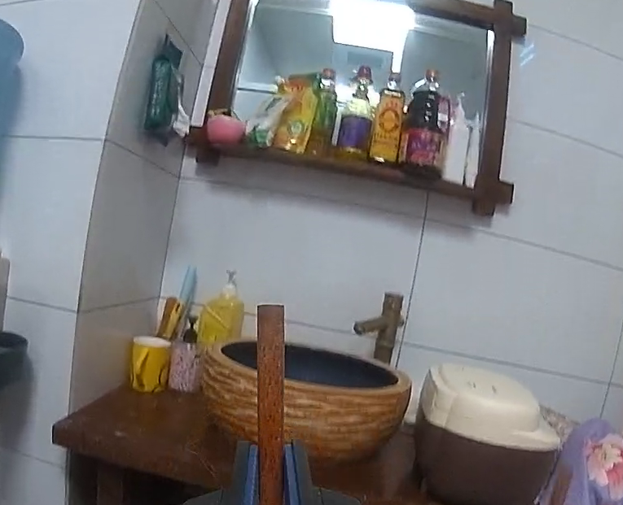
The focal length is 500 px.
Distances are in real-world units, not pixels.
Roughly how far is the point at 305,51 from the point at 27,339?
91.7cm

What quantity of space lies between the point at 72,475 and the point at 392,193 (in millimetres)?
916

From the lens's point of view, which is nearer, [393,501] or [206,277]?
[393,501]

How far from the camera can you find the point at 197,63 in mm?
1157

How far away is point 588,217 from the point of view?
3.730 ft

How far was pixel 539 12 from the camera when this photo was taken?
3.788 feet

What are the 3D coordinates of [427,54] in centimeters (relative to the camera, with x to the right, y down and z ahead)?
(29.7, -50.6, 117.4)

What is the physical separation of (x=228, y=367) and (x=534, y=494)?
21.47 inches

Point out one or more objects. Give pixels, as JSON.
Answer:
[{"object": "brown wooden chopstick", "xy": [271, 385]}]

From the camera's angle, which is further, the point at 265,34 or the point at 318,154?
the point at 265,34

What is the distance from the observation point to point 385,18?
46.32 inches

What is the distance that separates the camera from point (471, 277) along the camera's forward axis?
3.768 feet

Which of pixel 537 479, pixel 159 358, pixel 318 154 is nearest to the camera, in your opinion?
pixel 537 479

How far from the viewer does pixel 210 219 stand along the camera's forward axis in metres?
1.179

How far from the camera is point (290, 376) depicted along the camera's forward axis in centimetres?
100.9

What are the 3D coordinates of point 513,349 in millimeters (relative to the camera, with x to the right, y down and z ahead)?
(499, 223, 1139)

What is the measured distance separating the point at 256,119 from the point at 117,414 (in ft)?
2.277

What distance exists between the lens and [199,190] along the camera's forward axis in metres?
1.184
